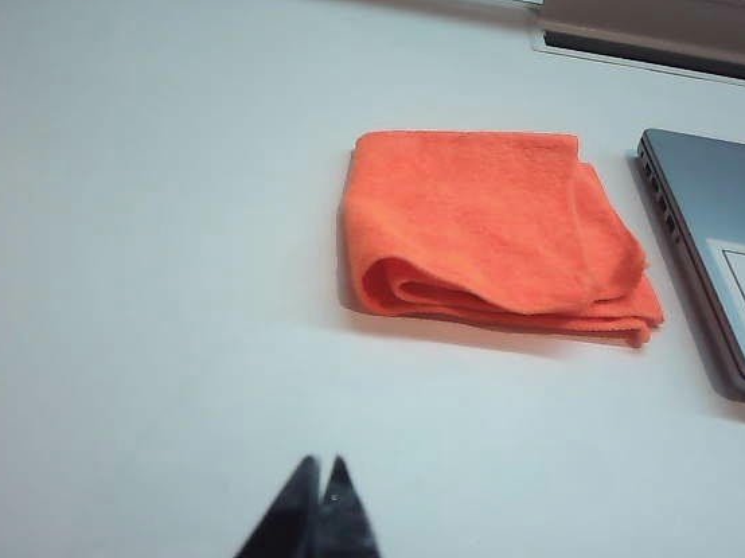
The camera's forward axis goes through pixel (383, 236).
(1) Identify the orange rag and give its position relative to the camera as x, y, z in cm, using the axes x right, y down, z forward.
Solution: (5.0, -0.5, 33.3)
(2) Where does the laptop lie, in cm, relative to the point between the gripper's closed fingertips? Use camera axes x right, y down, z forward.
Solution: (21.8, -6.2, 28.0)
